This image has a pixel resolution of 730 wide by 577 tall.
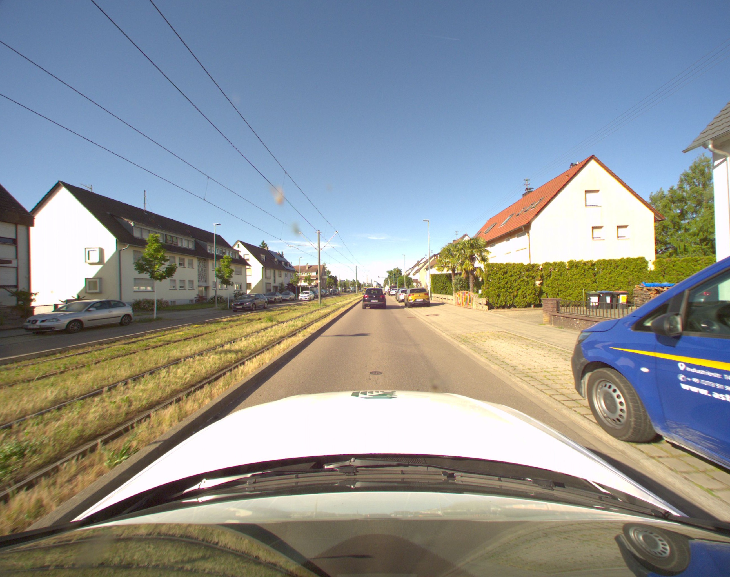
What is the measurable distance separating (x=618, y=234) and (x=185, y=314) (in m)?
33.1

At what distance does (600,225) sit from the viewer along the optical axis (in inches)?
796

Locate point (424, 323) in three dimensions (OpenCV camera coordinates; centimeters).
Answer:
(244, 160, 1223)

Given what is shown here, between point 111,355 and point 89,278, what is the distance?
25.2 m

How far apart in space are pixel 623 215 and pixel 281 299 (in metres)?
36.3

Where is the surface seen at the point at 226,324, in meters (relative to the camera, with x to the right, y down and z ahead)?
(-6.61, 1.71, 12.58)

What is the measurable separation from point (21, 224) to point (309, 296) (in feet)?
87.7

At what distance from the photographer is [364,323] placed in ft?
39.8

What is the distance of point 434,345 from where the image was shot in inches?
288

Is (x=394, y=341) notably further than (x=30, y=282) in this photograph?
No

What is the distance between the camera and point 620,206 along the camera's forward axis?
2018 centimetres

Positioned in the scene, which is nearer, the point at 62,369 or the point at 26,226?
the point at 62,369

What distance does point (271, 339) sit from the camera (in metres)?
8.44

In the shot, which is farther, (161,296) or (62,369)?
(161,296)

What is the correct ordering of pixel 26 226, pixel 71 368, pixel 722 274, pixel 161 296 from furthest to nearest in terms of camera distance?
1. pixel 161 296
2. pixel 26 226
3. pixel 71 368
4. pixel 722 274

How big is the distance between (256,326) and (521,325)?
10043 millimetres

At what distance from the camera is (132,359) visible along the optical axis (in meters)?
6.15

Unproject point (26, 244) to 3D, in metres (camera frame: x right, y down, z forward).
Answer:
(-22.57, -2.74, 17.95)

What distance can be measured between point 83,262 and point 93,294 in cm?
302

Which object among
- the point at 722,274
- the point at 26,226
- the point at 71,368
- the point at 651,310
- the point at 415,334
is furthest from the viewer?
the point at 26,226

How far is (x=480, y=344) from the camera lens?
7.15 metres

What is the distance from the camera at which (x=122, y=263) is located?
24833 mm

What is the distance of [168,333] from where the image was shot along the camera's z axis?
10.5 m
